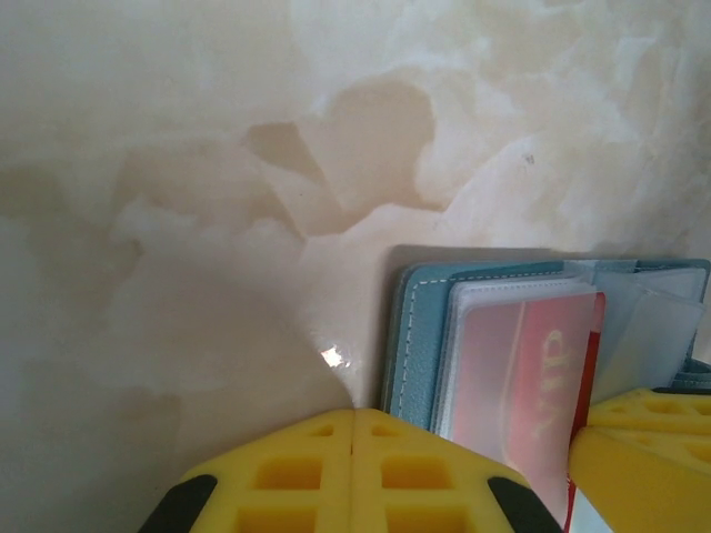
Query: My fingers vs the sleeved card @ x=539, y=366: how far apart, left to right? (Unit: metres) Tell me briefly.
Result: Roughly 0.048 meters right for the sleeved card @ x=539, y=366.
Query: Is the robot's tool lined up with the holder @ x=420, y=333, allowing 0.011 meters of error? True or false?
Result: false
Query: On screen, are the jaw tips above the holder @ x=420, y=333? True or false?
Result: False.
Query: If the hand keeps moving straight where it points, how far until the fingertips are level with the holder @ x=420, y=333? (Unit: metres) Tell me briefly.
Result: Something like 0.006 meters.
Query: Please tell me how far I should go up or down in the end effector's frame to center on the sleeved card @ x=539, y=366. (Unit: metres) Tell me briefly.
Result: Around 0.001 meters up, I think.
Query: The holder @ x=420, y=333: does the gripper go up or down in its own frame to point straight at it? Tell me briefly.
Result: Move up.
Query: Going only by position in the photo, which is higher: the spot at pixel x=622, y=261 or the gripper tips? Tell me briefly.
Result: In the photo, the spot at pixel x=622, y=261 appears higher than the gripper tips.
